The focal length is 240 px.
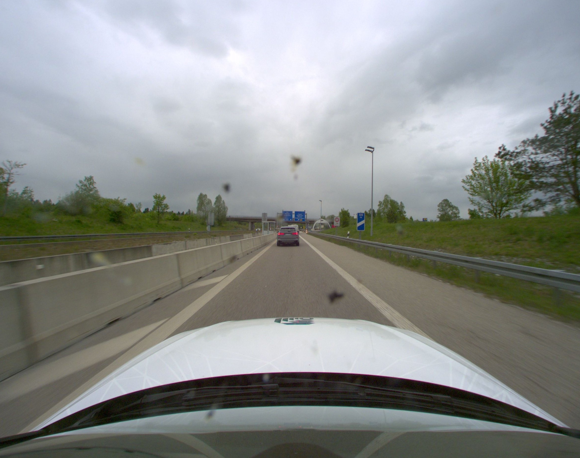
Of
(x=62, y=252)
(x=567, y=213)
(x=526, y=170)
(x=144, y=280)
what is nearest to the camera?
(x=144, y=280)

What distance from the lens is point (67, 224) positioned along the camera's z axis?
29671 mm

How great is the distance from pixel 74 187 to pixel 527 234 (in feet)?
199

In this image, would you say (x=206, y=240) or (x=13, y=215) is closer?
(x=206, y=240)

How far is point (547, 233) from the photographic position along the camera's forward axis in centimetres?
1040

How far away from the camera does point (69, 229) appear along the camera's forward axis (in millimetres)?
27988

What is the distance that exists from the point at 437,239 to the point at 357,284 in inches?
513

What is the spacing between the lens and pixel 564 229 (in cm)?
1012

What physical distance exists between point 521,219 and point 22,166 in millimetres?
42389

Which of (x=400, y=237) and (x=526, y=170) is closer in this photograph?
(x=526, y=170)

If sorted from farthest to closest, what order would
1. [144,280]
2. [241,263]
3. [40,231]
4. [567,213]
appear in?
[40,231] → [567,213] → [241,263] → [144,280]

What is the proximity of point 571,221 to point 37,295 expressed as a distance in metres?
17.8

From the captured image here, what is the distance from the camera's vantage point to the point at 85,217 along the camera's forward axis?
3639cm

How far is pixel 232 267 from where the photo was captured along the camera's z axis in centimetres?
959

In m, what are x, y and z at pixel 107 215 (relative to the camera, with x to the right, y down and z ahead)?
(-29.40, -2.17, 38.71)

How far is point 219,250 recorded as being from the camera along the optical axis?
381 inches

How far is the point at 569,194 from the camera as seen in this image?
15.2 metres

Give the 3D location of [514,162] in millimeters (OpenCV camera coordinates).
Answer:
(15698, -4567, 16631)

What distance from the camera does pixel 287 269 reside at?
8978mm

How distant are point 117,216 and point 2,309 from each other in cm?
4441

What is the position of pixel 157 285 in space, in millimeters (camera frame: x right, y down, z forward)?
(-2926, 1235, 5316)

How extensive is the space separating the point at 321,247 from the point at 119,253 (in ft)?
44.7

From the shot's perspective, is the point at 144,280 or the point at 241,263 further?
the point at 241,263
